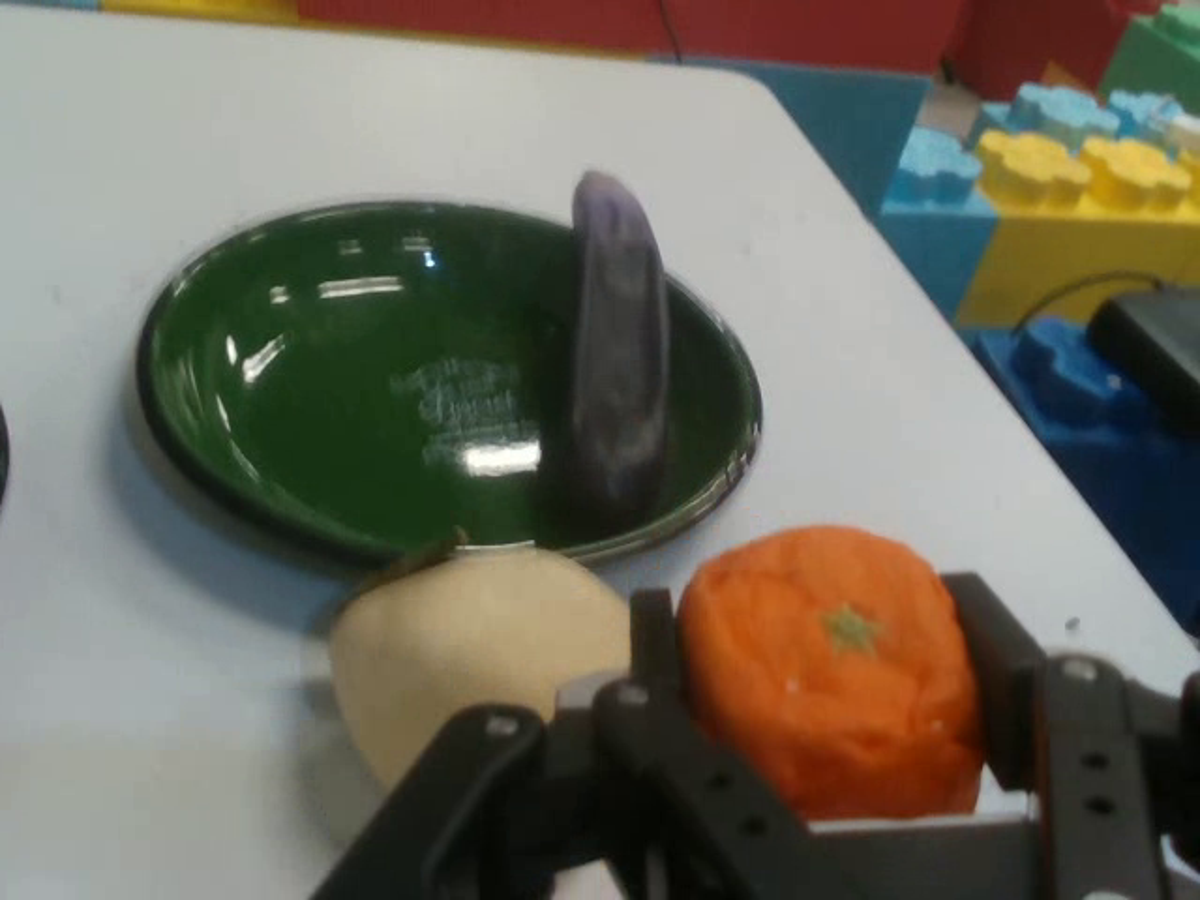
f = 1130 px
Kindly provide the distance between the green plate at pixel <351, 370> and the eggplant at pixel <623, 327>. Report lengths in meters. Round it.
0.11 m
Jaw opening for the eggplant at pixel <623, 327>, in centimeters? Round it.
3 cm
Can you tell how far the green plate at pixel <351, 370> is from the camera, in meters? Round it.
0.44 m
